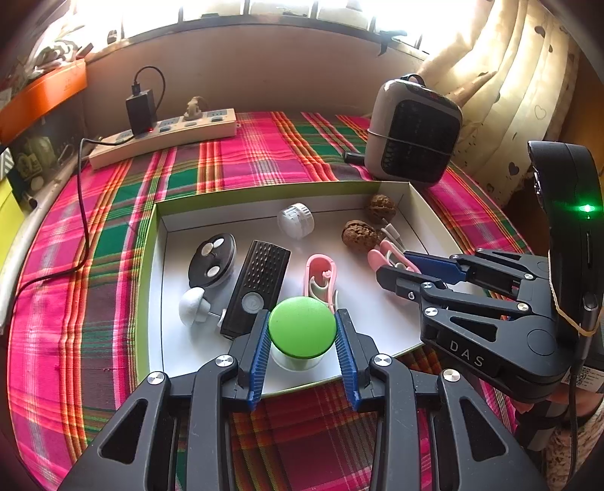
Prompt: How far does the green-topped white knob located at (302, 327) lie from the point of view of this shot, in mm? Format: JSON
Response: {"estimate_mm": 105}

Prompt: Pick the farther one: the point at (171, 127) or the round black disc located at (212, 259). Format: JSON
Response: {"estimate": "point at (171, 127)"}

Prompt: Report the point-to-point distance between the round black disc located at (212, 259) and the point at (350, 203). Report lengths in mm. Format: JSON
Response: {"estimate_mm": 135}

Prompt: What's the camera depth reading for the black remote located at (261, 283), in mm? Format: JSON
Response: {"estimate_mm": 138}

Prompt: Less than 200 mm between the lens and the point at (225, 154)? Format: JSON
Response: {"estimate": false}

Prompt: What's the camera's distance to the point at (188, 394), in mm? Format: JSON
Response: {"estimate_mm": 63}

